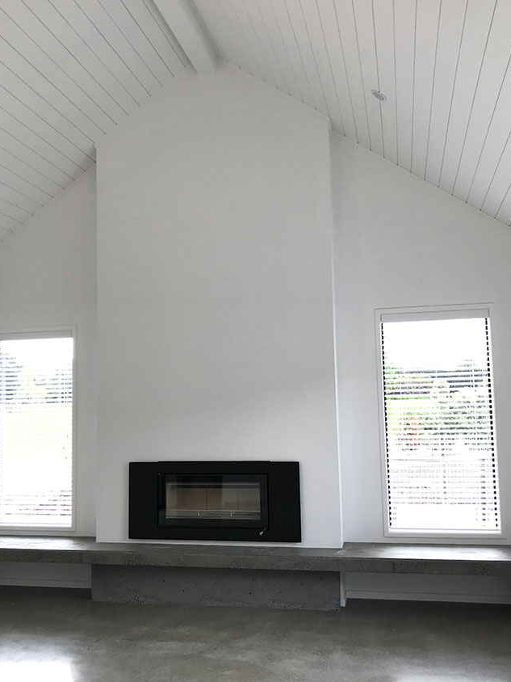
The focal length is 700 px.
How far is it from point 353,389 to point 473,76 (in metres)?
2.77

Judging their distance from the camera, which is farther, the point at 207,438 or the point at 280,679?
the point at 207,438

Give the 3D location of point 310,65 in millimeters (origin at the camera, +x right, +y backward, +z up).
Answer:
(383, -4971, 1935)

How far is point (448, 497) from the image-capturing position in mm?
5579

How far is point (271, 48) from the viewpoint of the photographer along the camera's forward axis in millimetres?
5101

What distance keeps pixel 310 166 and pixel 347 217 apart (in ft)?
1.79

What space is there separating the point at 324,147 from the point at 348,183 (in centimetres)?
41

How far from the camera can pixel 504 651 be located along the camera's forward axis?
4418 mm

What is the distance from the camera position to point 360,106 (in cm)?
512

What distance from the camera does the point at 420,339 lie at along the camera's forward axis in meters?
5.78

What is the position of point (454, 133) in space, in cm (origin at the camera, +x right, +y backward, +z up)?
(127, -457, 133)

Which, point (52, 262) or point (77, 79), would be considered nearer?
point (77, 79)

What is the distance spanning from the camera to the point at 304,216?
18.8 ft

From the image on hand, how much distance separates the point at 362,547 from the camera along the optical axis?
5410 millimetres

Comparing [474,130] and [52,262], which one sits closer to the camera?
[474,130]

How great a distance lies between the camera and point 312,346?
562cm

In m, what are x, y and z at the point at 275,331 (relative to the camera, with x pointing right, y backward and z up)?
(0.16, -5.69, 0.07)

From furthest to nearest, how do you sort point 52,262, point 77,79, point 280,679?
point 52,262 → point 77,79 → point 280,679

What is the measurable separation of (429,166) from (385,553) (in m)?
2.93

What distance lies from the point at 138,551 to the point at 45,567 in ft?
4.25

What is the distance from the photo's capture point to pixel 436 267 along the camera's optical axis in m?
5.77

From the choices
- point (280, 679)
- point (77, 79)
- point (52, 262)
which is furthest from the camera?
point (52, 262)

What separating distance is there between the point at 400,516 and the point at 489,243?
7.53ft
